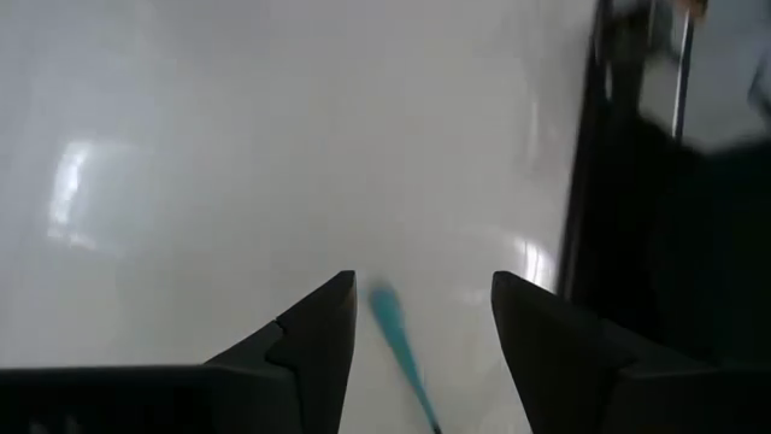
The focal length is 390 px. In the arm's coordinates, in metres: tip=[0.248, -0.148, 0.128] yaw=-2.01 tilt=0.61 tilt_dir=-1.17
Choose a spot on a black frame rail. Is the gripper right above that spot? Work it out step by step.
Black frame rail: pixel (590, 181)
Spot straight below the gripper: (310, 273)
Gap right in the picture ~ 0.246 m
Gap up in the picture ~ 0.075 m
Picture right, in the arm's axes = (cos(yaw), sin(yaw)) = (cos(-2.01), sin(-2.01)) = (-0.425, -0.905)
Picture up, in the arm's axes = (-sin(yaw), cos(yaw)) = (0.905, -0.425)
Move = gap right * picture right + gap up * picture up = 0.246 * (-0.425, -0.905) + 0.075 * (0.905, -0.425) = (-0.037, -0.255) m
Goal = tip + move = (0.248, -0.148) + (-0.037, -0.255) = (0.211, -0.403) m
Distance to move = sqrt((-0.037)**2 + (-0.255)**2) = 0.258 m
Lined up (within 0.02 m)? 0.258 >= 0.02, so no
